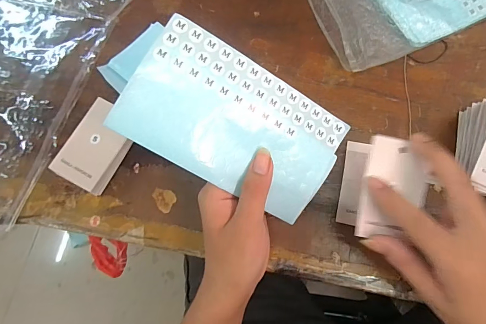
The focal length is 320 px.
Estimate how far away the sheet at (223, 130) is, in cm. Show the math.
Edges: (116, 55), (323, 184)
Real size ≈ 18.1 cm
Apparent size = √((323 - 116)² + (184 - 55)²) = 244 px
Distance = focal length · real size / apparent size = 320 · 18.1 / 244 = 23.7 cm
